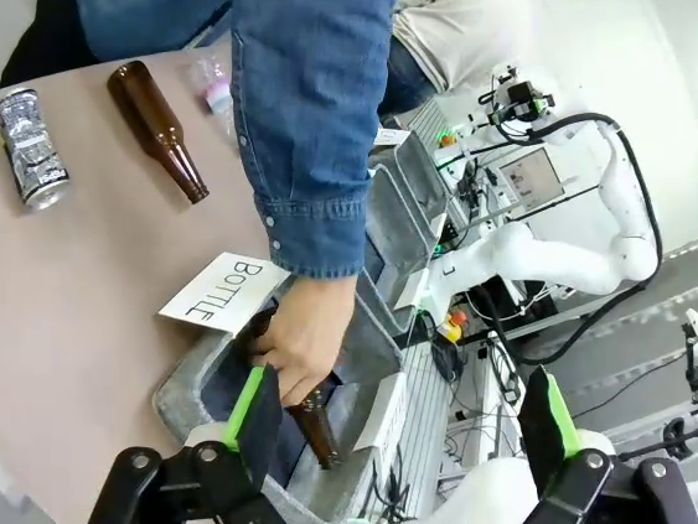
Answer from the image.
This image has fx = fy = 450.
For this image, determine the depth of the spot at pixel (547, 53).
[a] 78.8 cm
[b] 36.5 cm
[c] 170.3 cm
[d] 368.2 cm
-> d
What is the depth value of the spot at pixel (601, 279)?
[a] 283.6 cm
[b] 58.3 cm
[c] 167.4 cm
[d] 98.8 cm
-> d
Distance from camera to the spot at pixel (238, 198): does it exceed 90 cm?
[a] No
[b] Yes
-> a
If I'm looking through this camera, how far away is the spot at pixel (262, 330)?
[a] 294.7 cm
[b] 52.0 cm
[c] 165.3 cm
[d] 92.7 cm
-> b
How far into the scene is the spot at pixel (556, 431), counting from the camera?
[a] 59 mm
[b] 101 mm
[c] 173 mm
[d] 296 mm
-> b
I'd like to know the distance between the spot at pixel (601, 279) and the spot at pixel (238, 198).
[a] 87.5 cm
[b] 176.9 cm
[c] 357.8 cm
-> a
